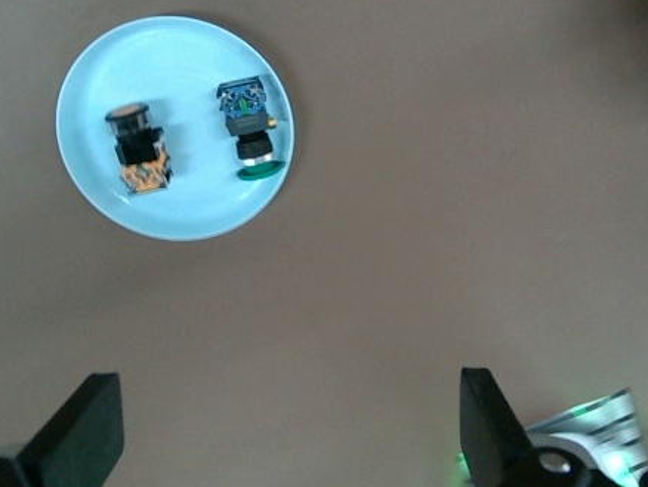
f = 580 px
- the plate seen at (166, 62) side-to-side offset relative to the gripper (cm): left: 11.9
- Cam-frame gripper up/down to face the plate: up
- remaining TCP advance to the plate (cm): 29.8
